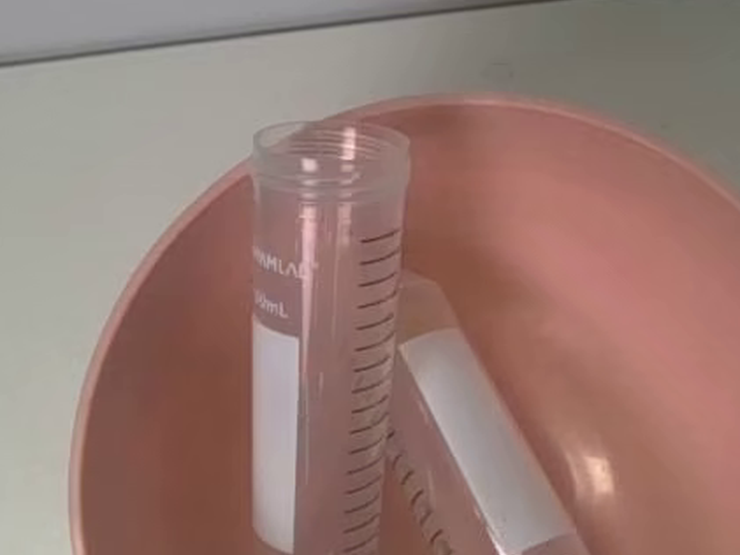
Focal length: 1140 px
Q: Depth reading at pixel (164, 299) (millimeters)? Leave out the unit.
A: 238
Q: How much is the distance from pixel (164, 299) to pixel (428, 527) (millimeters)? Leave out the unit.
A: 85
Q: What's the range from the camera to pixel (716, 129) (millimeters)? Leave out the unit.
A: 311
